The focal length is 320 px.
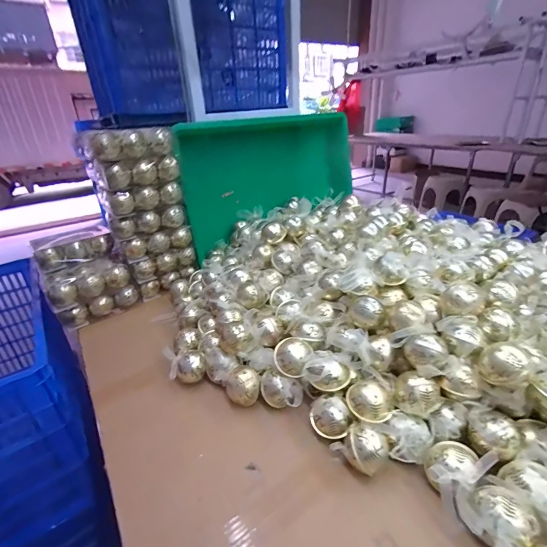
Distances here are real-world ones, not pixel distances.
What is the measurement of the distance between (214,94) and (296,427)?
111.8 cm

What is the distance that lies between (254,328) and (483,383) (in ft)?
1.10

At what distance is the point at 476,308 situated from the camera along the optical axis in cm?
45.7

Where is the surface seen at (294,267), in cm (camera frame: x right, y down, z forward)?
(4.4, -1.3, 65.6)

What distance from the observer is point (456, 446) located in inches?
14.83

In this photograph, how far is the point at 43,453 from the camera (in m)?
0.63

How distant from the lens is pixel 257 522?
368 mm

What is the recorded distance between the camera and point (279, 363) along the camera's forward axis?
18.96 inches

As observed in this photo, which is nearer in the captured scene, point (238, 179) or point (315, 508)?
point (315, 508)

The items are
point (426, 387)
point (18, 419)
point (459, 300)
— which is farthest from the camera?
point (18, 419)

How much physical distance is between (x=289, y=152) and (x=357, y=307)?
0.68 meters

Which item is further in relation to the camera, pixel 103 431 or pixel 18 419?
pixel 18 419

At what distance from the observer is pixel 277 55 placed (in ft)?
3.89

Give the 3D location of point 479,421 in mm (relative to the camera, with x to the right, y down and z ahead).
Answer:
(253, 182, 387)

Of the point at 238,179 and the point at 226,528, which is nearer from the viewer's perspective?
the point at 226,528

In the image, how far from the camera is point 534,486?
0.34 metres

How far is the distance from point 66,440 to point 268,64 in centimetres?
131.8

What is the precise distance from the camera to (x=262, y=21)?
3.701ft

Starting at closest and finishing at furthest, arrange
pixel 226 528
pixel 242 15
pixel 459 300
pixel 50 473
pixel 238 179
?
pixel 226 528
pixel 459 300
pixel 50 473
pixel 238 179
pixel 242 15

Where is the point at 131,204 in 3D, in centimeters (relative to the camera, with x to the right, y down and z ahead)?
(-32.2, -15.6, 71.8)

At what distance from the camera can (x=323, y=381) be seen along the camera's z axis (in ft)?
1.48

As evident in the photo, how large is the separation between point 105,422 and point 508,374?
0.57 metres

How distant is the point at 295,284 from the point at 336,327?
0.431ft
